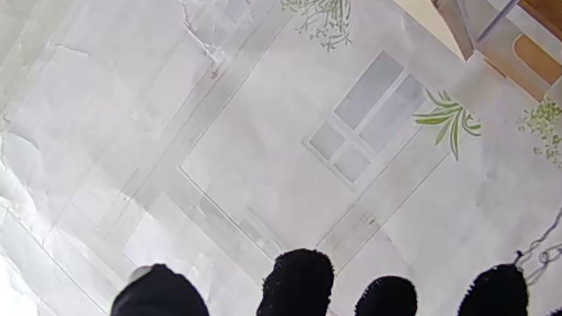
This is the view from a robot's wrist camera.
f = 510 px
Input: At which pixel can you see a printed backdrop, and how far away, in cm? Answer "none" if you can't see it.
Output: (155,99), 75.5 cm
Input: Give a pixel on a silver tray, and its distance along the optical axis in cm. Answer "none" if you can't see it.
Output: none
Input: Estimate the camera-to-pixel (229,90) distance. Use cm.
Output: 71.2
